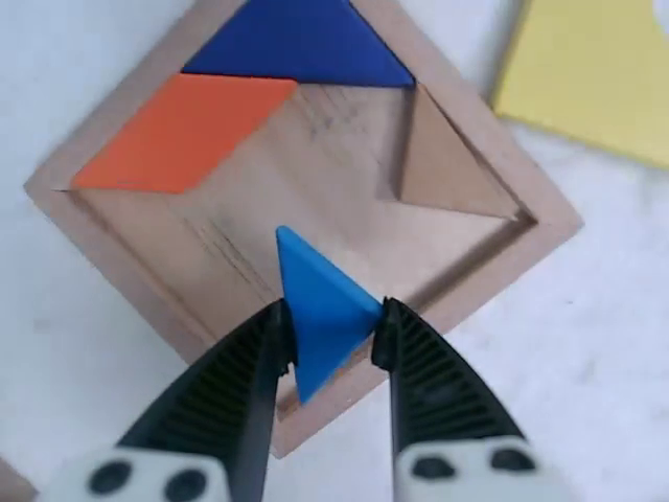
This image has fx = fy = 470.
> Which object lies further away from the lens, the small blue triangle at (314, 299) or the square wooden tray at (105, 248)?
The more distant is the square wooden tray.
